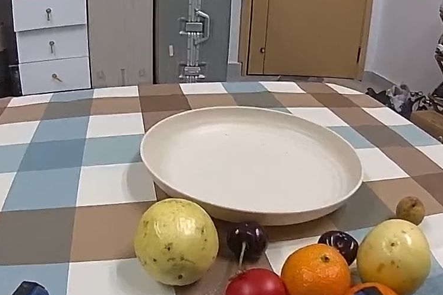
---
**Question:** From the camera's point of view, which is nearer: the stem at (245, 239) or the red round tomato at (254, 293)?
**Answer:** the red round tomato

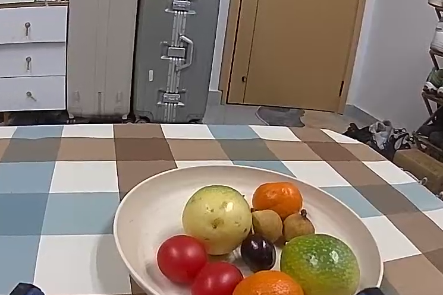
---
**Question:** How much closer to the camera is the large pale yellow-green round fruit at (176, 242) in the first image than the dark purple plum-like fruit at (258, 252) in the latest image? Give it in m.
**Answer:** 0.05 meters

